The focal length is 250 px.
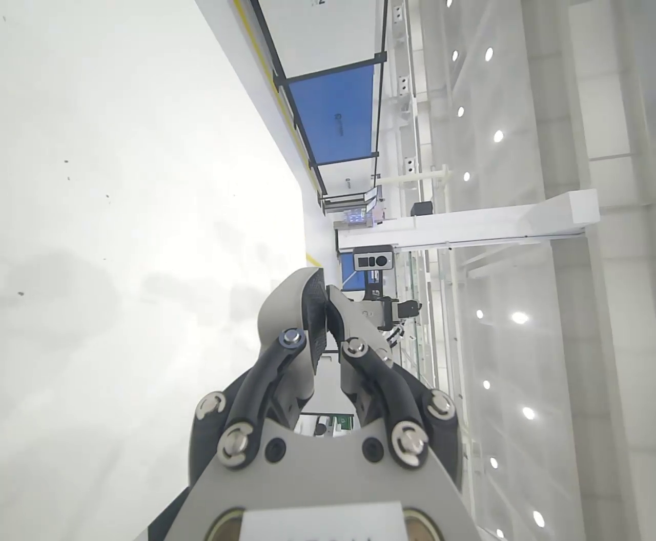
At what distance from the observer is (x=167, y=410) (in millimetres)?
222

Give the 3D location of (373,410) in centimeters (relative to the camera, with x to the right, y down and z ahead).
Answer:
(1.7, 4.3, 8.0)

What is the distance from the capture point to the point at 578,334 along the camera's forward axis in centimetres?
249.8

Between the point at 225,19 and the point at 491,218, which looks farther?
the point at 491,218

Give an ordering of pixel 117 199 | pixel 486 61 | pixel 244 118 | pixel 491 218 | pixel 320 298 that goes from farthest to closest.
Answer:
pixel 486 61 → pixel 491 218 → pixel 244 118 → pixel 117 199 → pixel 320 298

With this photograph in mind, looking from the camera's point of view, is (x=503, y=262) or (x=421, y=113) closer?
(x=503, y=262)

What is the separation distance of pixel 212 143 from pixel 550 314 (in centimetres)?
386.7

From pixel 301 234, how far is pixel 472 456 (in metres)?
5.484

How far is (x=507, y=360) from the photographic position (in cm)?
343.2

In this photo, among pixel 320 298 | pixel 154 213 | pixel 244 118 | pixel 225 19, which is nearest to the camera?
pixel 320 298

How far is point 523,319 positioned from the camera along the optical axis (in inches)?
124.35

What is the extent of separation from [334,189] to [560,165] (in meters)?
2.754

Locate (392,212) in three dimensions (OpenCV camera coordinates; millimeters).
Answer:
(1304, -1390, 4426)

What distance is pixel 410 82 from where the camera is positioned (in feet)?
13.778

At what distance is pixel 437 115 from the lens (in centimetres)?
444.7

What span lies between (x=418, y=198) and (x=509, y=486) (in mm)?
4927

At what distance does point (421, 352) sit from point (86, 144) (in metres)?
5.510

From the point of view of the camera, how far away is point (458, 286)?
4.486 meters

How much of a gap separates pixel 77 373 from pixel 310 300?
0.579 ft

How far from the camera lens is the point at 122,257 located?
0.192m

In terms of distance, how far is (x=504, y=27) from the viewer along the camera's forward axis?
3.033 meters

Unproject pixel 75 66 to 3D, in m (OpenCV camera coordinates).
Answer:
(-0.181, -0.159, 0.158)

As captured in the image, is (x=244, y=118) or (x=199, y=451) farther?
(x=244, y=118)
